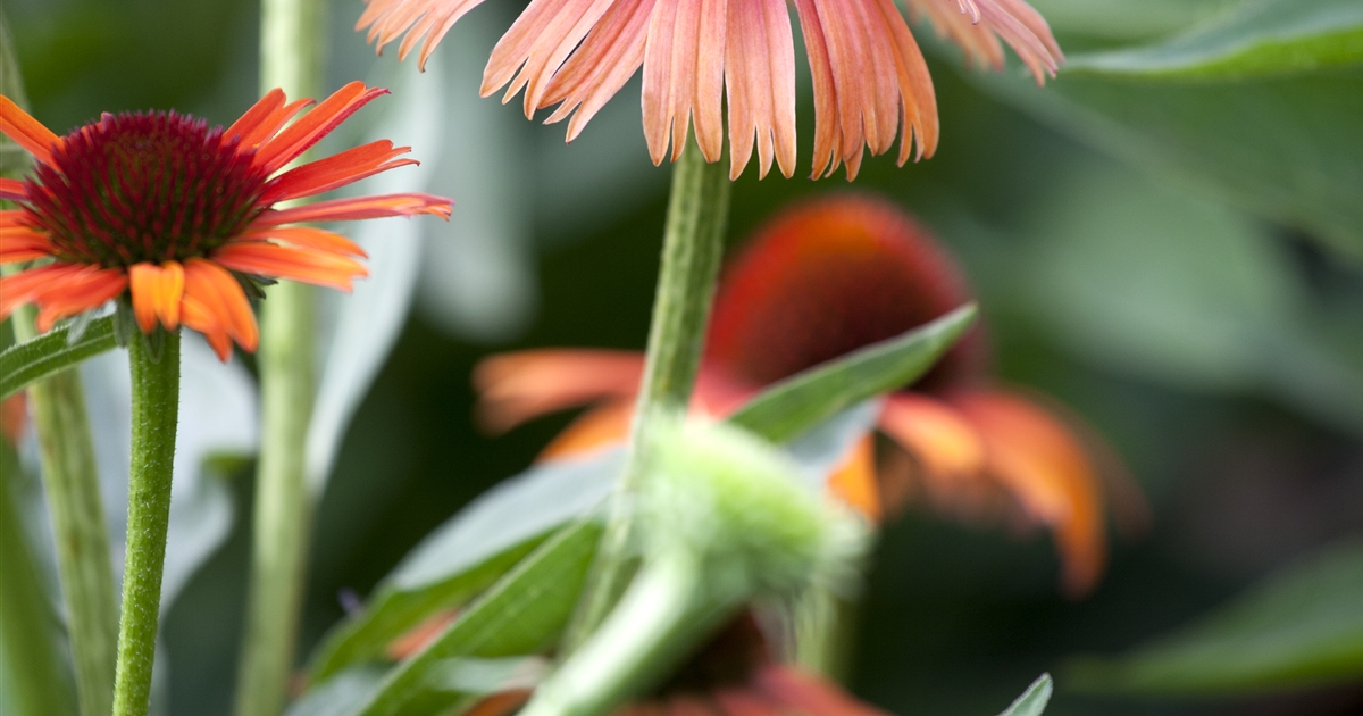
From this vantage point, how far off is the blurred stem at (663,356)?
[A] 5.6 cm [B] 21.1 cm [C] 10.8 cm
B

